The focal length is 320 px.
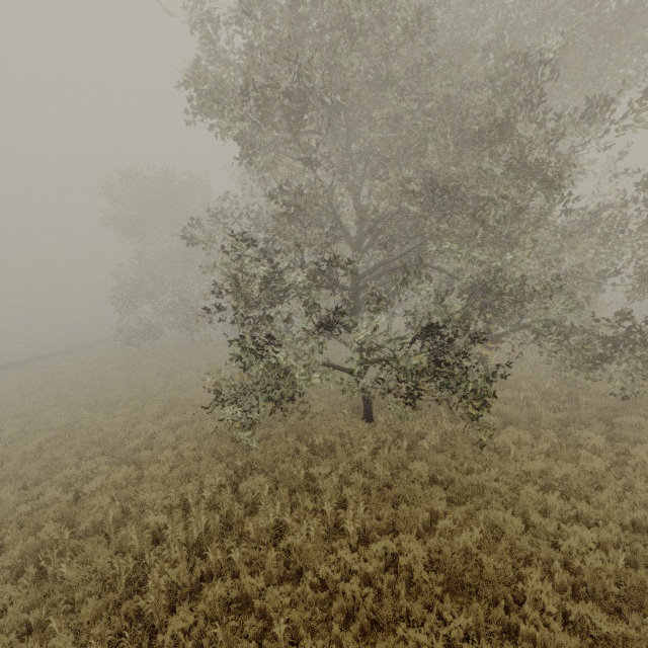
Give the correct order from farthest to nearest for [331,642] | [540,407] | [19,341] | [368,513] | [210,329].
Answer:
[19,341]
[210,329]
[540,407]
[368,513]
[331,642]

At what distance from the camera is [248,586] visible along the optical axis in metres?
5.79

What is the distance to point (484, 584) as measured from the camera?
5391 millimetres

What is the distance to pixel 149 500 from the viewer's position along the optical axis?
25.9ft

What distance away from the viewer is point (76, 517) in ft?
27.1

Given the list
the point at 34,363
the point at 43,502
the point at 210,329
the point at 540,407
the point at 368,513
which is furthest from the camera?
the point at 210,329

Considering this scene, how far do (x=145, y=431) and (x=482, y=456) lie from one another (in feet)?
40.7

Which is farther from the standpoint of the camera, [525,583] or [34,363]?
[34,363]

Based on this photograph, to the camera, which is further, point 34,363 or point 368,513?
point 34,363

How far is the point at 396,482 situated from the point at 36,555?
8193 millimetres

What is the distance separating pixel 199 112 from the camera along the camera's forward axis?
1044 cm

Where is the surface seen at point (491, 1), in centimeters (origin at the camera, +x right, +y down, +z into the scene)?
(526, -1012, 1017)

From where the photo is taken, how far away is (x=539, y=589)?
16.8 ft

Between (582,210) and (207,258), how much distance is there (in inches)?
1002

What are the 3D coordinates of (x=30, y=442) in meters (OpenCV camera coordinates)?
(-11.79, 4.78, 13.03)

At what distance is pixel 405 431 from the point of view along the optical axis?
10625 millimetres

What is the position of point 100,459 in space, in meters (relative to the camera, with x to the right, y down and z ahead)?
(-7.53, 4.56, 10.92)

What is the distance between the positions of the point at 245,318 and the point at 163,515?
4862mm

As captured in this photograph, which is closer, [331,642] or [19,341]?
[331,642]

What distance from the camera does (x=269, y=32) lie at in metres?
8.41

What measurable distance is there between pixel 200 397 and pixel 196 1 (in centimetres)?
1501

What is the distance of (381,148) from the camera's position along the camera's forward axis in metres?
9.35
